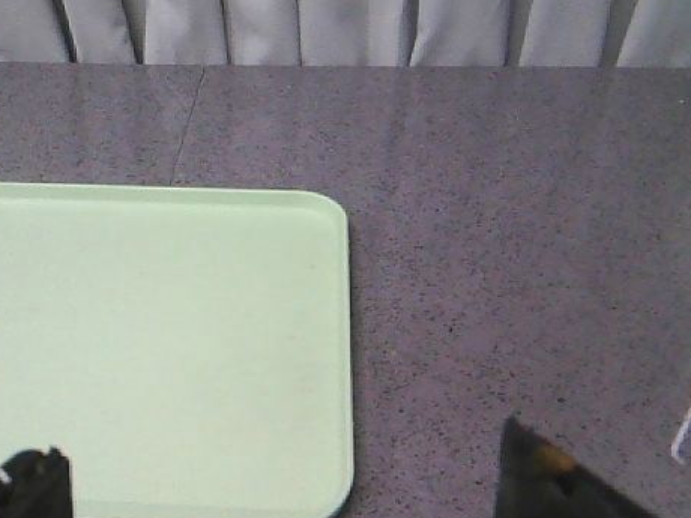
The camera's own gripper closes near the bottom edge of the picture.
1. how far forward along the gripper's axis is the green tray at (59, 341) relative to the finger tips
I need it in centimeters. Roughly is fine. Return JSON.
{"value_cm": 28}
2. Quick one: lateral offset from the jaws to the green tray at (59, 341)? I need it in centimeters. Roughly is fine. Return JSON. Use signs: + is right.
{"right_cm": -12}
